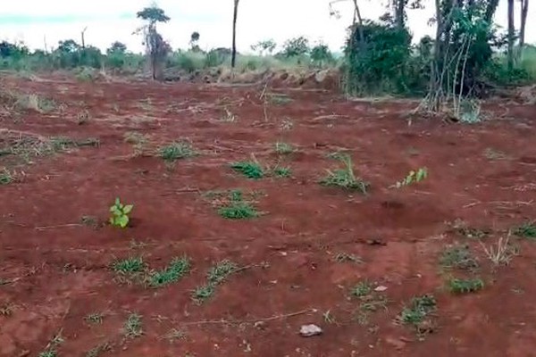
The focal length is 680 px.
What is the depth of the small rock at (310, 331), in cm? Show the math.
Opposite edges: (299, 332), (322, 329)
True span: about 8.8 cm
Apparent span = sqrt((322 - 299)^2 + (332 - 329)^2) = 23 px
Depth = focal length * true span / apparent span = 680 * 8.8 / 23 = 260.2 cm
